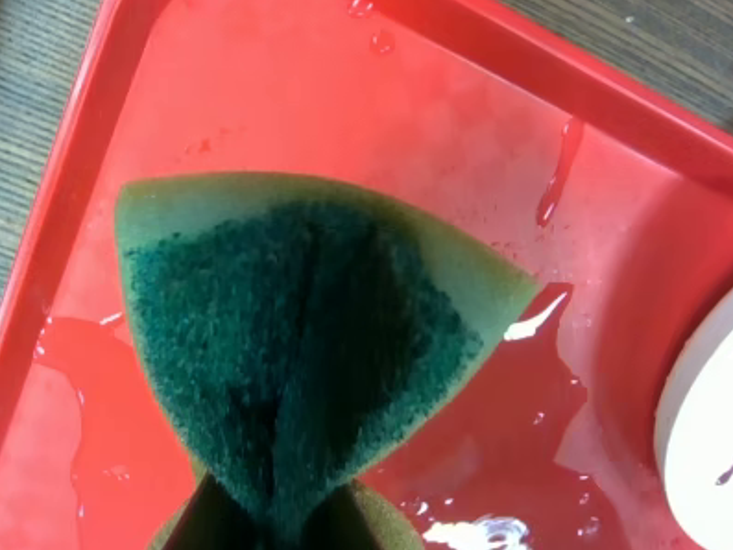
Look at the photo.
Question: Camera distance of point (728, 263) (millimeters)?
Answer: That's 253 millimeters.

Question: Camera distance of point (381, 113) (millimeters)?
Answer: That's 195 millimeters.

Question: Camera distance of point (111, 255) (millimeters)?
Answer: That's 186 millimeters.

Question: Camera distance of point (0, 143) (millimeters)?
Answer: That's 167 millimeters.

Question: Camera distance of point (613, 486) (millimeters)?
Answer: That's 282 millimeters.

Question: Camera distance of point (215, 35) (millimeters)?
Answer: That's 173 millimeters.

